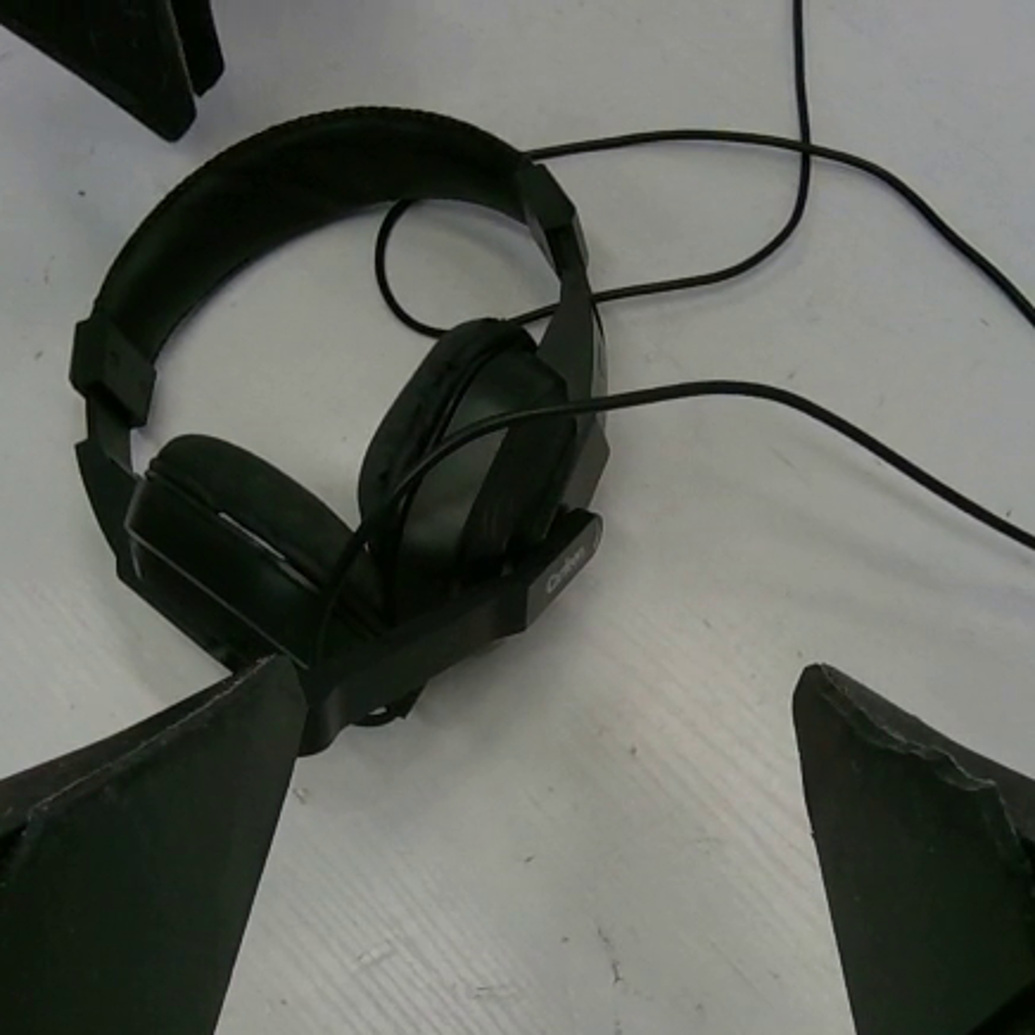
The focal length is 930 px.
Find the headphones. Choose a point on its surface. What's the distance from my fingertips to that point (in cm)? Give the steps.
Where the fingertips would meet: pixel (545, 687), depth ≈ 14.9 cm
Headphones: pixel (233, 551), depth ≈ 23.4 cm
Ahead = object depth - fingertip depth = 23.4 - 14.9 = 8.5 cm
Right of the fingertips ≈ -8.2 cm
Down from the fingertips ≈ -2.5 cm
Total distance = √(ahead² + right² + down²) = √(8.5² + (-8.2)² + (-2.5)²) = 12.1 cm
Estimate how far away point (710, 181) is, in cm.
33.6
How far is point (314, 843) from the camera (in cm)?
27.6
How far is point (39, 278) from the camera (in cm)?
34.2
